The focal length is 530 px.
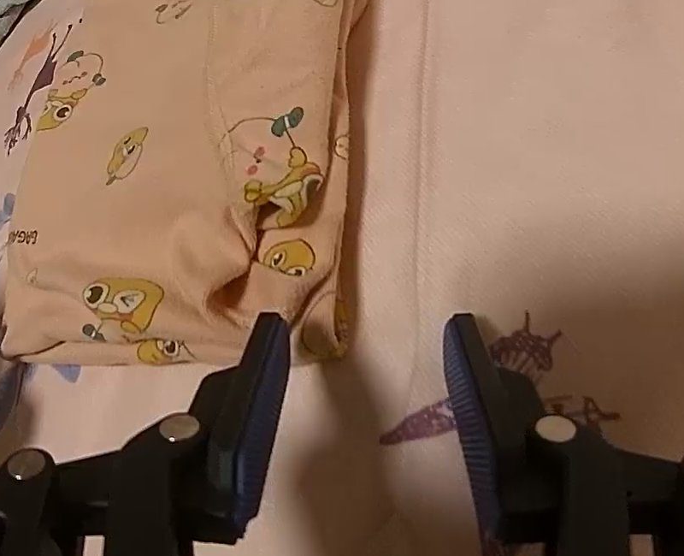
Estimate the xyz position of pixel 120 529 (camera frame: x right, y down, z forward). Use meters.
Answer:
(-0.030, 0.035, 0.061)

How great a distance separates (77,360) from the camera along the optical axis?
0.636 ft

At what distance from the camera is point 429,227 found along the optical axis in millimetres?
146

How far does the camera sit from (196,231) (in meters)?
0.159

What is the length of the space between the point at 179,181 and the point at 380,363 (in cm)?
8.6

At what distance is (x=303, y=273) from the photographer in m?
0.143

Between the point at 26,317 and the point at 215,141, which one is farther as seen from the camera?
the point at 26,317

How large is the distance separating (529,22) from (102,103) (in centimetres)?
18.5

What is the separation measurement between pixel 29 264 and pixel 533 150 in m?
0.201

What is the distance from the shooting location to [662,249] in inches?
4.43

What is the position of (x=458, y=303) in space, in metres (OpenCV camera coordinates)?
(0.030, 0.007, 0.135)

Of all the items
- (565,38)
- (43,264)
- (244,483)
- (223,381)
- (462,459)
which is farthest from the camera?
(43,264)

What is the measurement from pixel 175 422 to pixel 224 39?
0.489 feet

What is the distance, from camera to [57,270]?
186 millimetres

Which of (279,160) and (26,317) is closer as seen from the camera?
(279,160)

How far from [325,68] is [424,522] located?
13.2cm

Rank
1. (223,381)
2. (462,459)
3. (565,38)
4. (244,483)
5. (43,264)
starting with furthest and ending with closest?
(43,264) → (565,38) → (462,459) → (223,381) → (244,483)

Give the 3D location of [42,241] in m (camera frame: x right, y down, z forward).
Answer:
(-0.128, -0.011, 0.199)

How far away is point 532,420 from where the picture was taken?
8.5cm

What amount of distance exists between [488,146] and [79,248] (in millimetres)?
149

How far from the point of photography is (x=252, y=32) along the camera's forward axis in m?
0.171

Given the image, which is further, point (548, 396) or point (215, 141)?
point (215, 141)

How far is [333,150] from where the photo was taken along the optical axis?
0.154m
